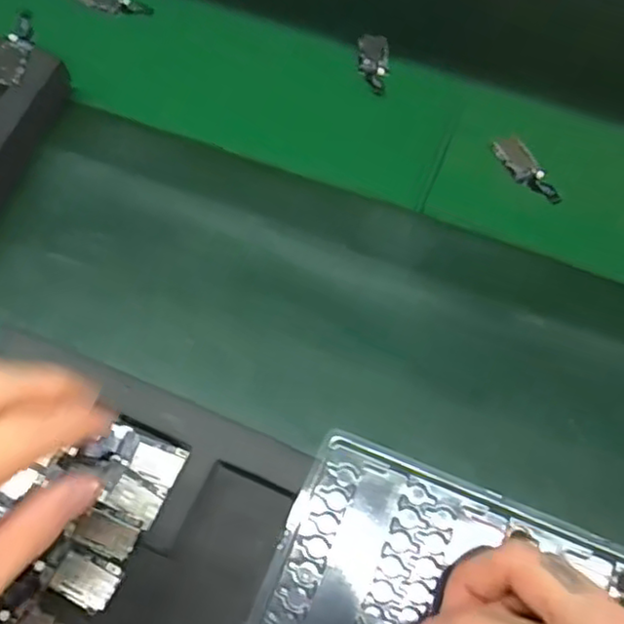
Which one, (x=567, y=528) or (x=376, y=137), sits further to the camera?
(x=376, y=137)

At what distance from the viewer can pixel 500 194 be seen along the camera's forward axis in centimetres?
44.4

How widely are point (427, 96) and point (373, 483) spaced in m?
0.286

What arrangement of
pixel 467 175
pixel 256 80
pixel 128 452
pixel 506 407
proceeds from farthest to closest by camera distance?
pixel 256 80, pixel 467 175, pixel 506 407, pixel 128 452

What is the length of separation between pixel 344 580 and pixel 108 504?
124 mm

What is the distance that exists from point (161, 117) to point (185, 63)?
0.050m

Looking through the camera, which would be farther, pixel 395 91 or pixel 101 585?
pixel 395 91

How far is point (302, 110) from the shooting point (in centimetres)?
48.2

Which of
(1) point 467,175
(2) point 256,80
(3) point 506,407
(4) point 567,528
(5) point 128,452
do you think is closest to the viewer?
(4) point 567,528

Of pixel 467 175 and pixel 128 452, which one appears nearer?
pixel 128 452

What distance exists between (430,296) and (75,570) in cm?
24.5

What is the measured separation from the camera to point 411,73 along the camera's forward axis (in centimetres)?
49.0

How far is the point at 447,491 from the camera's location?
31.9cm

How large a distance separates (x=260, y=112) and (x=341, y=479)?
0.281 meters

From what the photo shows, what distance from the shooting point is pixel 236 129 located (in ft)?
1.575

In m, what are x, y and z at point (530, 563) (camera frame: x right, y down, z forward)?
(0.087, 0.100, 0.265)

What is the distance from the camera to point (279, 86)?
19.29 inches

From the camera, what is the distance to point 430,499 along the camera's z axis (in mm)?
320

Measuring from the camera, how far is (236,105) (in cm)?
48.6

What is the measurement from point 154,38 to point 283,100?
114 millimetres

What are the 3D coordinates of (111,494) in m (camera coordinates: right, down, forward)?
(-0.102, 0.093, 0.340)

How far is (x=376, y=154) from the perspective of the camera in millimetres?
462

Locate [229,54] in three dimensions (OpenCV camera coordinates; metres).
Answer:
(-0.062, -0.194, 0.503)
